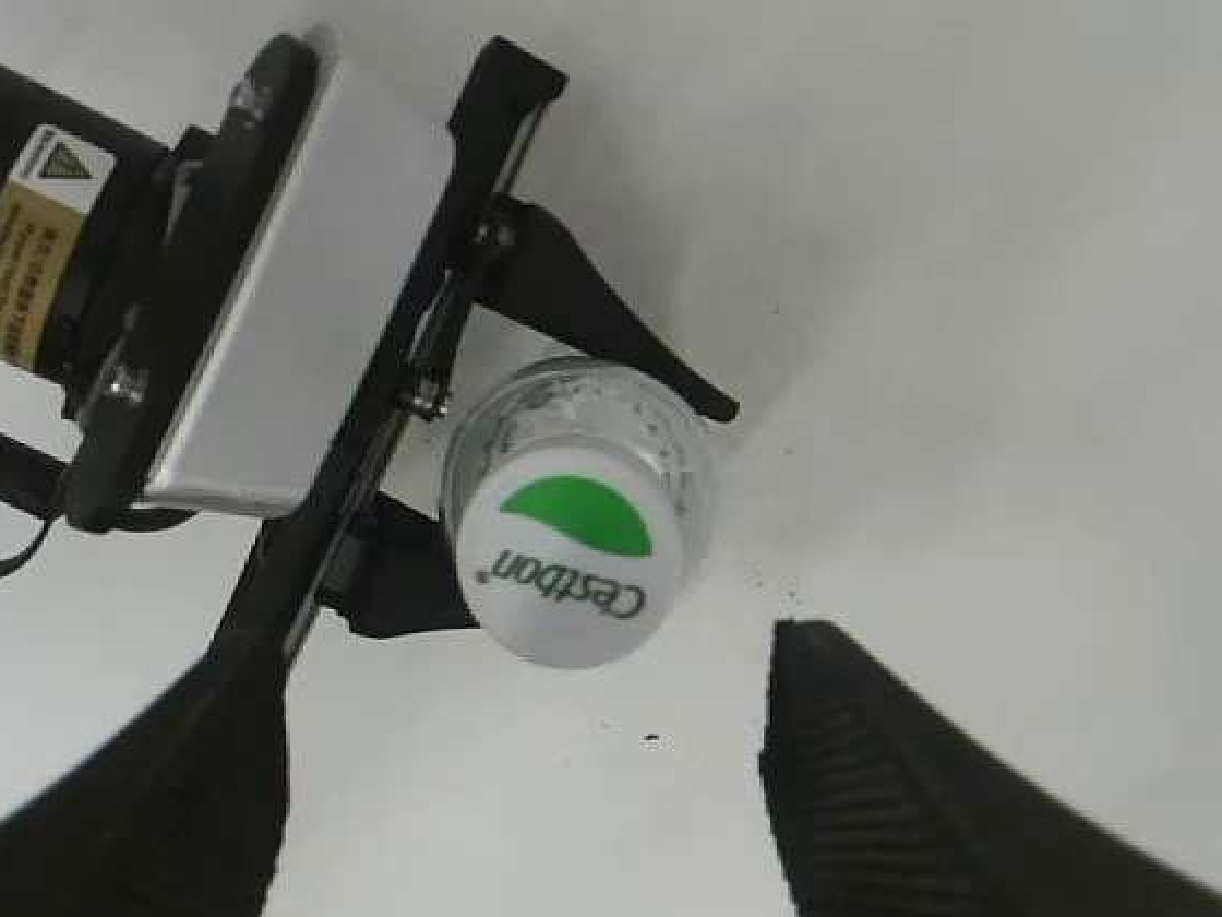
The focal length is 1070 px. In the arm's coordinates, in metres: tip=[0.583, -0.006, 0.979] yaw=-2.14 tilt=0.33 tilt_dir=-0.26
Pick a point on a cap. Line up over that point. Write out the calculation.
Cap: at (577, 564)
Going straight down, the gripper lands at: (546, 645)
Offset right in the picture ~ 0.004 m
Offset up in the picture ~ 0.012 m
Picture right, in the arm's axes = (cos(yaw), sin(yaw)) = (cos(-2.14), sin(-2.14)) = (-0.539, -0.842)
Picture up, in the arm's axes = (-sin(yaw), cos(yaw)) = (0.842, -0.539)
Move = offset right * picture right + offset up * picture up = 0.004 * (-0.539, -0.842) + 0.012 * (0.842, -0.539) = (0.008, -0.010) m
New position = tip + move = (0.583, -0.006) + (0.008, -0.010) = (0.591, -0.016) m
Distance to move = sqrt(0.008**2 + (-0.010)**2) = 0.013 m
Lined up before moving (within 0.02 m)? 0.013 < 0.02, so yes
